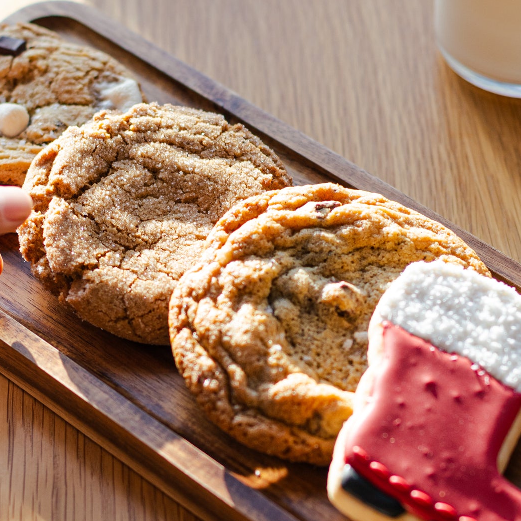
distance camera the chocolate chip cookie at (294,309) 55.2 centimetres from the camera.
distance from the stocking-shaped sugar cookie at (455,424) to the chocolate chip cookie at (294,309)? approx 7.3 centimetres
